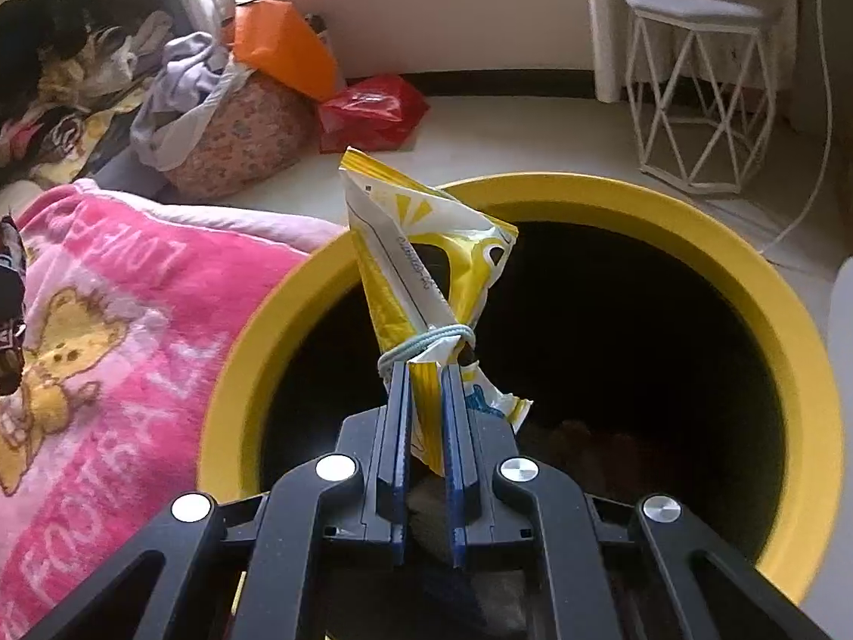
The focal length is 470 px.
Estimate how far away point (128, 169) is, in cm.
146.0
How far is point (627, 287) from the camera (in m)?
0.246
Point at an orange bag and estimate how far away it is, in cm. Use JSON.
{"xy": [275, 41], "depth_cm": 131.5}
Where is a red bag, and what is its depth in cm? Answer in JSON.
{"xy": [372, 116], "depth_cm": 140.6}
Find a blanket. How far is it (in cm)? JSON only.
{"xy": [149, 341], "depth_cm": 30.6}
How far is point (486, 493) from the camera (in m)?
0.077
